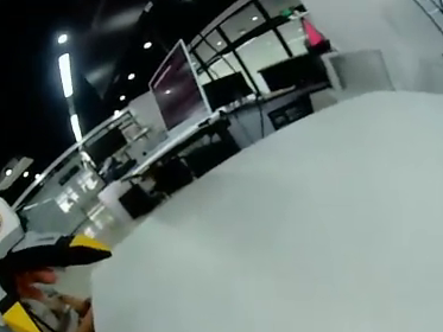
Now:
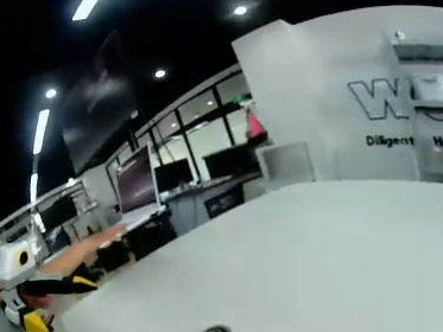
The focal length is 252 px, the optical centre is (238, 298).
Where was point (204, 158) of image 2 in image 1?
[260, 71]
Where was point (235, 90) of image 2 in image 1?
[281, 4]
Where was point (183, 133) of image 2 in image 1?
[232, 50]
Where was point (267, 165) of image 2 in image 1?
[336, 72]
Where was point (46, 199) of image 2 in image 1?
[94, 135]
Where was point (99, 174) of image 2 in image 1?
[146, 101]
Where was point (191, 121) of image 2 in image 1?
[238, 38]
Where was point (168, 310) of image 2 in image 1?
[229, 281]
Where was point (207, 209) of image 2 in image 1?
[271, 121]
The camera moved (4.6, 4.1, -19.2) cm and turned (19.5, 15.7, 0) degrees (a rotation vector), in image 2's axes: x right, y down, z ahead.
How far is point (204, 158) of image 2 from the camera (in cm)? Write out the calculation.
Match in image 1: (260, 71)
Lens distortion: too large to triangulate
Depth ≈ 337.5 cm
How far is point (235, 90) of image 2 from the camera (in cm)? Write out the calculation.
Match in image 1: (281, 4)
Lens distortion: too large to triangulate
Depth ≈ 262.3 cm
